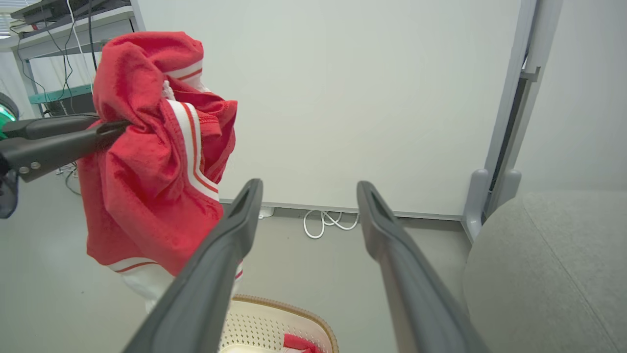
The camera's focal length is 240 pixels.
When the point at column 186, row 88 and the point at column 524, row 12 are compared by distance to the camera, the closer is the point at column 186, row 88.
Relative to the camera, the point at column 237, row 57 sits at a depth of 26.0in.
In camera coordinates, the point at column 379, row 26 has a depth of 21.6in.
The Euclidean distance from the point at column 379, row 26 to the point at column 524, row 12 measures 11.8in.
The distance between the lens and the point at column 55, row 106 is 50.8in.
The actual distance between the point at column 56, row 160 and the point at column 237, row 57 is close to 24.1in.
